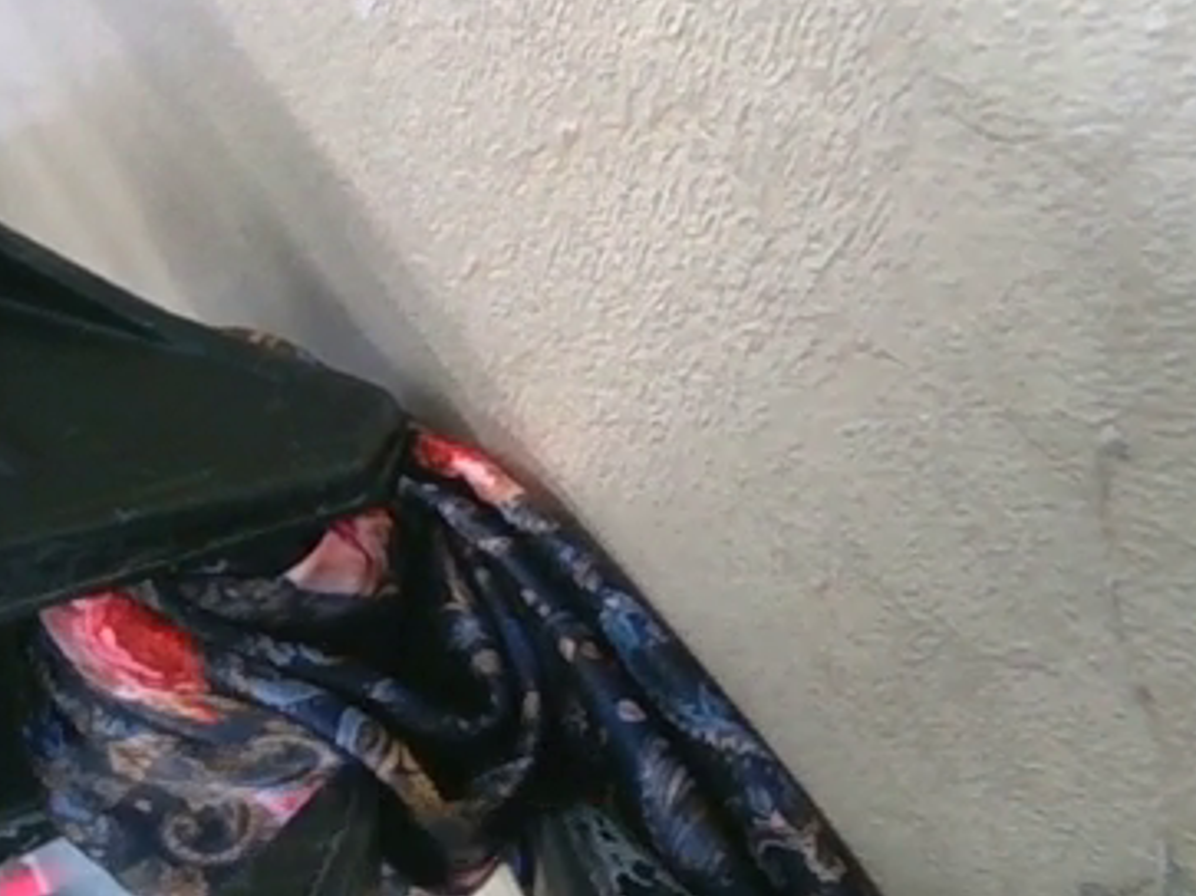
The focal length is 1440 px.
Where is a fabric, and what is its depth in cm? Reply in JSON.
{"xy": [449, 657], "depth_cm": 14.2}
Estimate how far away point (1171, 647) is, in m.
0.079
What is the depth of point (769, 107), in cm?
9.2
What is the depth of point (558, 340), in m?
0.127
